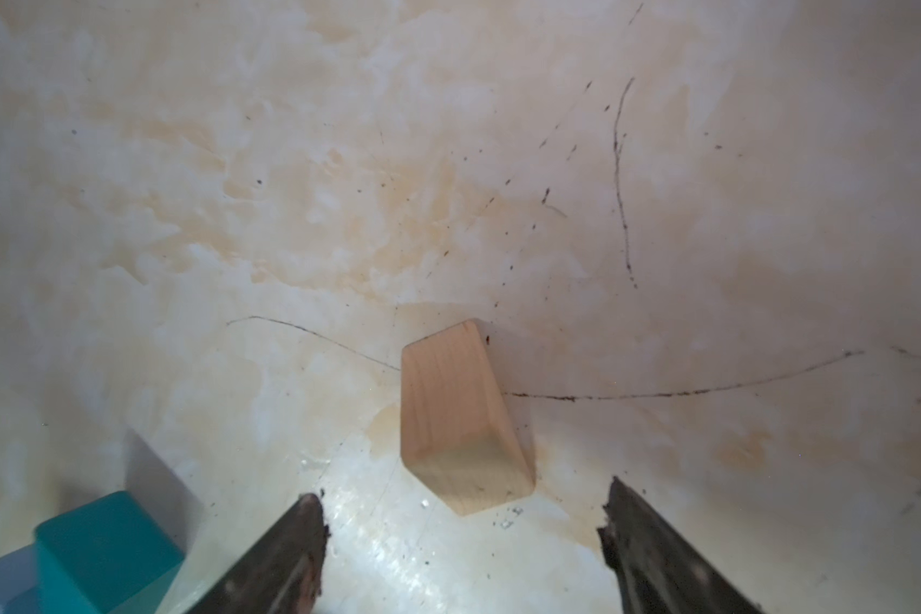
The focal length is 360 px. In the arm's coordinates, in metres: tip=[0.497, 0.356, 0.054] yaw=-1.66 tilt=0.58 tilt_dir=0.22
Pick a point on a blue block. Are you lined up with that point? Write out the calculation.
Blue block: pixel (108, 555)
Where the gripper would land: (479, 486)
Offset right in the picture ≈ -0.138 m
Offset up in the picture ≈ -0.033 m
Picture right, in the arm's axes = (cos(yaw), sin(yaw)) = (cos(-1.66), sin(-1.66)) = (-0.089, -0.996)
Picture up, in the arm's axes = (-sin(yaw), cos(yaw)) = (0.996, -0.089)
Move = offset right × picture right + offset up × picture up = -0.138 × (-0.089, -0.996) + (-0.033) × (0.996, -0.089) = (-0.021, 0.140) m
Goal = tip + move = (0.497, 0.356) + (-0.021, 0.140) = (0.476, 0.496) m
Length of the move = √((-0.021)² + 0.140²) = 0.142 m
Lined up (within 0.02 m)? 0.142 ≥ 0.02, so no
